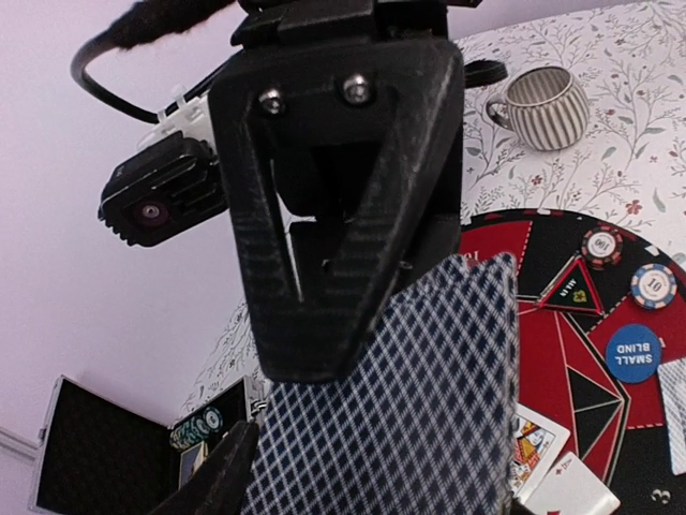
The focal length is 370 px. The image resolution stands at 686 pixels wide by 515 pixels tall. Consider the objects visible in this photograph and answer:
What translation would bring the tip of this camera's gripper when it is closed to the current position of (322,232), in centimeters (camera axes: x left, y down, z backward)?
(0.7, -5.9, -3.5)

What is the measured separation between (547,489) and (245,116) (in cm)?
29.9

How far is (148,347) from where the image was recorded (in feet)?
1.83

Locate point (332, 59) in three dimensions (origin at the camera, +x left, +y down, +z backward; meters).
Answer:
(0.002, -0.047, -0.081)

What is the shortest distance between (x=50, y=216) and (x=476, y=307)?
60.4cm

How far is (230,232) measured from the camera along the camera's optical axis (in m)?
0.64

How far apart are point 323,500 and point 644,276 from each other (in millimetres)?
306

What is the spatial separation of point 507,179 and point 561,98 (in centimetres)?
12.2

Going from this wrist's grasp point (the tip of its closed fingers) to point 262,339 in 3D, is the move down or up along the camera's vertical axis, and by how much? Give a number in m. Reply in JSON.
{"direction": "up", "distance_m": 0.034}

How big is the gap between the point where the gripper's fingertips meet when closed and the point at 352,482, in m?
0.04

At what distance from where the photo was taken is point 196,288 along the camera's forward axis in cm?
60.8

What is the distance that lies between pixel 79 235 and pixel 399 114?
57.8 cm

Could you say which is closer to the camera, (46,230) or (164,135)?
(164,135)

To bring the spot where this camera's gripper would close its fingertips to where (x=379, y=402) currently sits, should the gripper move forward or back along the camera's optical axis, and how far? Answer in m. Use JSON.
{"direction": "back", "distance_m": 0.029}

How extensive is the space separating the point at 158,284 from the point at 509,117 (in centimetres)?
58.0

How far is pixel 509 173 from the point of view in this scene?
1.341ft

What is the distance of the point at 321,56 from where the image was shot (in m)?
0.08

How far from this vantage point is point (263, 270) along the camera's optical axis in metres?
0.08

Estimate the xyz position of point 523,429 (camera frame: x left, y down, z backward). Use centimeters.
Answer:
(-14.7, 14.1, -24.4)

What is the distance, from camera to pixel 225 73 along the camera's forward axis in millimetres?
89

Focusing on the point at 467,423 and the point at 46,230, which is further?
the point at 46,230

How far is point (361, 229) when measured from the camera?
0.07 meters

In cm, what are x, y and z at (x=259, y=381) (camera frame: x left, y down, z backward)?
(11.5, 18.3, -49.3)

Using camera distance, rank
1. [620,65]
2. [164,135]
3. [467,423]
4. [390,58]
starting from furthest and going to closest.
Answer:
[620,65] > [164,135] > [390,58] > [467,423]

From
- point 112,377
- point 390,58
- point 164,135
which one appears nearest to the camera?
point 390,58

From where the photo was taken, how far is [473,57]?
616 mm

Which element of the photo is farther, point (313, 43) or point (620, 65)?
point (620, 65)
